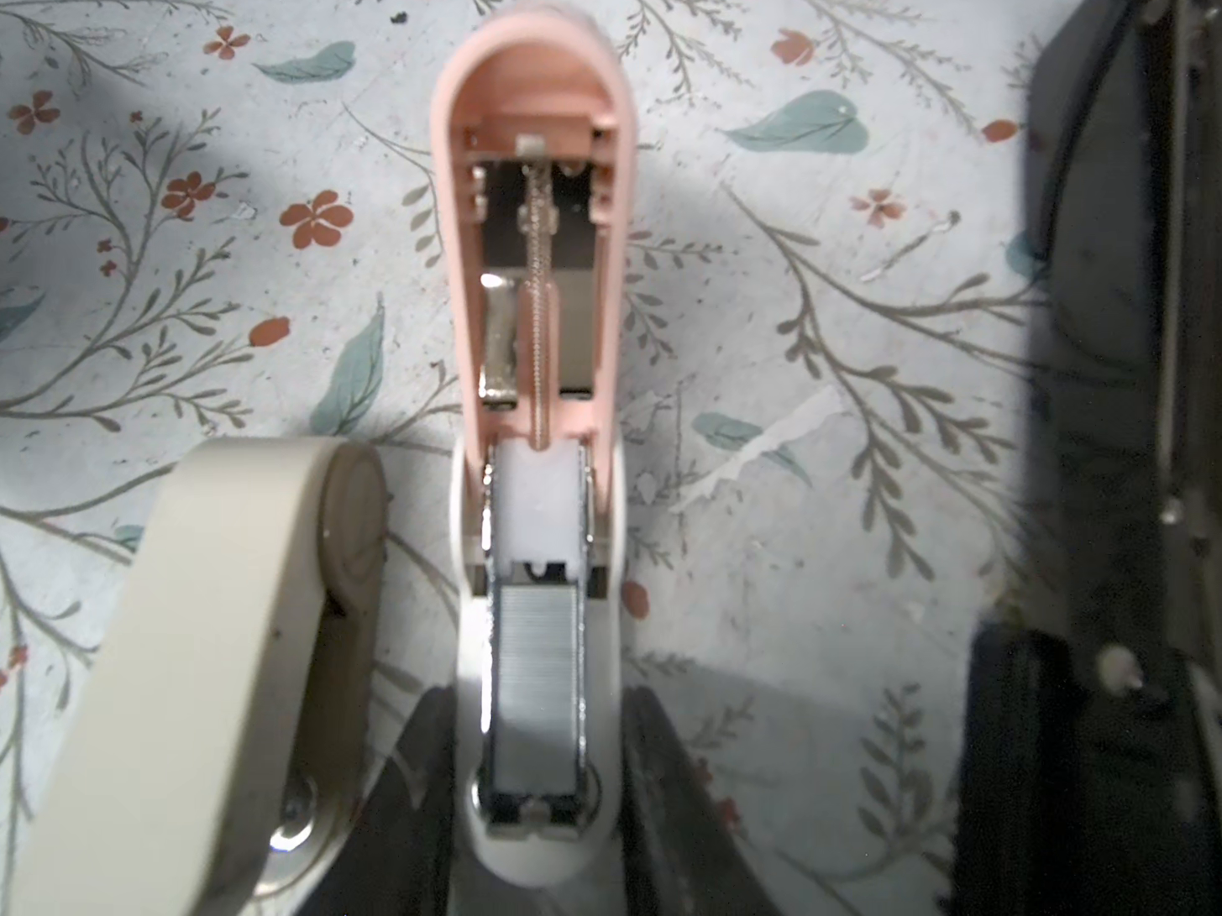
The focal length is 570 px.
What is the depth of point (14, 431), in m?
0.123
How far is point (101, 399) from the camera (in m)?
0.125
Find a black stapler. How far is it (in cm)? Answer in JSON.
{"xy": [1177, 343], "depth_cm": 8.8}
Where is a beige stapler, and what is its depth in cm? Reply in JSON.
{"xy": [251, 606], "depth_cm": 7.4}
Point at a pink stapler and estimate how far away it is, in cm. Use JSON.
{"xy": [524, 74], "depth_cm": 6.0}
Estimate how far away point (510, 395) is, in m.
0.084
